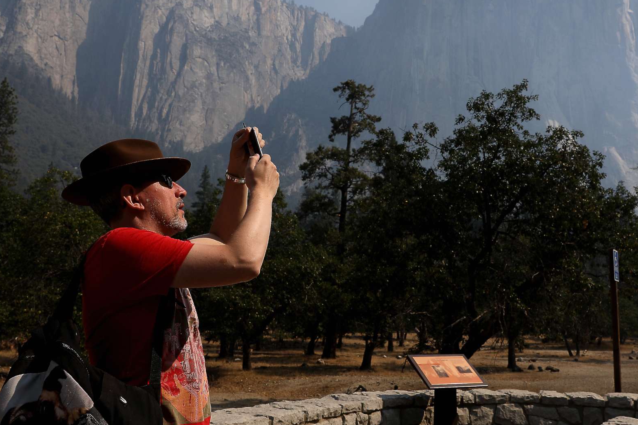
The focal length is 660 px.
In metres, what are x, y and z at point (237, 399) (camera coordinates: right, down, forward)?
(-2.18, 5.12, 18.32)

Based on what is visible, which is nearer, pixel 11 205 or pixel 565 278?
pixel 565 278

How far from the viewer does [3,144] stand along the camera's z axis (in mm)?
58872

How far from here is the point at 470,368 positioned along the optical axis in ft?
29.0

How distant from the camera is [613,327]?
400 inches

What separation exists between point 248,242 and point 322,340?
45861 millimetres

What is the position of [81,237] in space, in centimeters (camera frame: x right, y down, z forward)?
(-672, 72, 1938)

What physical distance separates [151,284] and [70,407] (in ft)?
1.17

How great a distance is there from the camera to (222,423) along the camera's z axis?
6.29 metres

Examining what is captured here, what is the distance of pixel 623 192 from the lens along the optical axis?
1713 cm

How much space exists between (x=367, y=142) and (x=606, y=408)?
2435cm

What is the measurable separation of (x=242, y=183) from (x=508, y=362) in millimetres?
29097

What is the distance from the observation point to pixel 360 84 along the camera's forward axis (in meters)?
35.1

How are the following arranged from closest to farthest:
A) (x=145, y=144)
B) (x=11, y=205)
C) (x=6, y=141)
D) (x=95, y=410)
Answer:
(x=95, y=410), (x=145, y=144), (x=11, y=205), (x=6, y=141)

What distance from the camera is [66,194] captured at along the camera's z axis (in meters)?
2.16

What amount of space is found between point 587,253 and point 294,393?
9.77 metres

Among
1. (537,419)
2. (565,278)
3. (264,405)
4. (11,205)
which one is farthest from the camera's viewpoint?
(11,205)

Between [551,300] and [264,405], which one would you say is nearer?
[264,405]

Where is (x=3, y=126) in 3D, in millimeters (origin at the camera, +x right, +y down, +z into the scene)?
(-28003, -7728, 61174)

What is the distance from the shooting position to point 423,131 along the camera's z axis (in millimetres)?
17320

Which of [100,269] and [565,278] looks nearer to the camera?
[100,269]

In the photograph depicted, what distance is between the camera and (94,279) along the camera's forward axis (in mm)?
1860

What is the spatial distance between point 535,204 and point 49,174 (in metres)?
17.8
